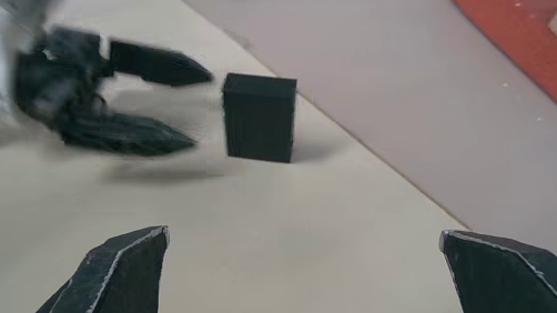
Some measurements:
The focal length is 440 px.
how wide the small black box is?
In reality, the small black box is 4.2 cm wide.
What depth does the camera see the small black box at?
The estimated depth of the small black box from the camera is 25.6 cm.
